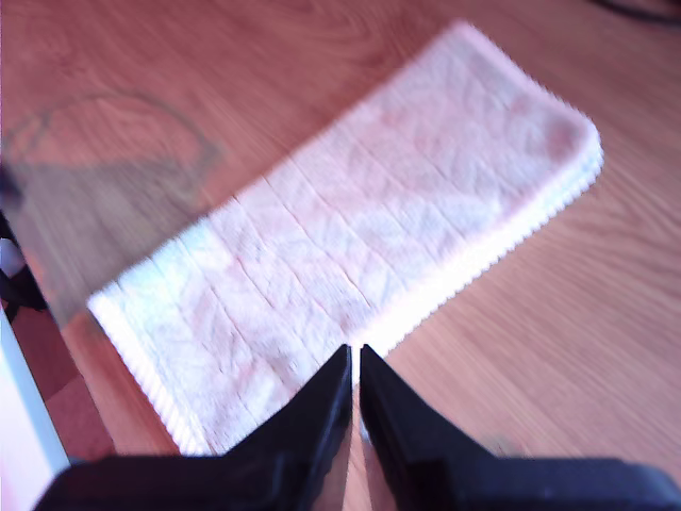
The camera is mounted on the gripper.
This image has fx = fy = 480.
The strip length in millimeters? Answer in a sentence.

Physically, the strip is about 279 mm in length.

